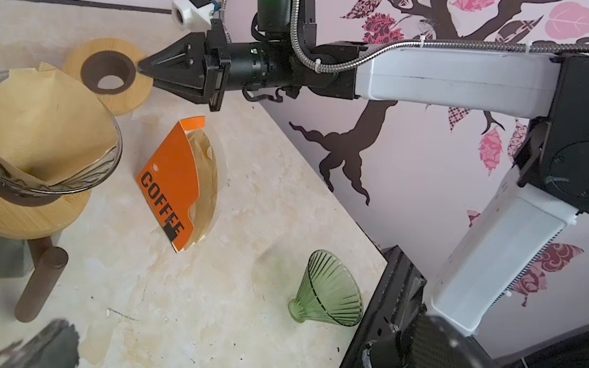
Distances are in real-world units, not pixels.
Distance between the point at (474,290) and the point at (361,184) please From the point at (474,290) to the point at (361,184) it is 433 millimeters.
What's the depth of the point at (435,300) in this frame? The point at (435,300) is at a depth of 468 millimeters.
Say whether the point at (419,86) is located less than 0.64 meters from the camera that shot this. Yes
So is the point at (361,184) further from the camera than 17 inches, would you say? Yes
